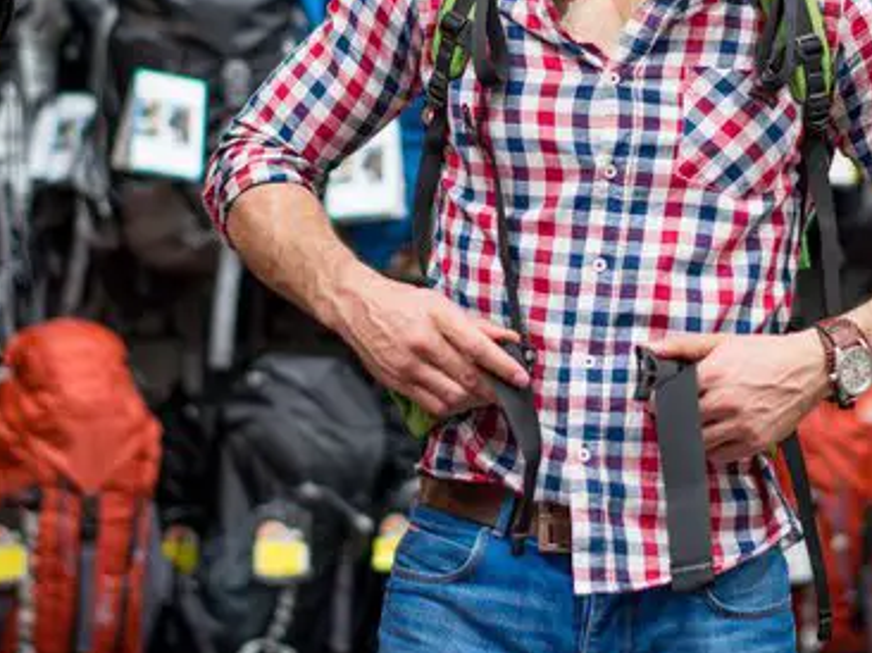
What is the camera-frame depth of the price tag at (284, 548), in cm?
498.4
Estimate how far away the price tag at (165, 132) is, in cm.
497.7
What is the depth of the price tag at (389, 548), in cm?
503.9
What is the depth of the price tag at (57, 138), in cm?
516.8
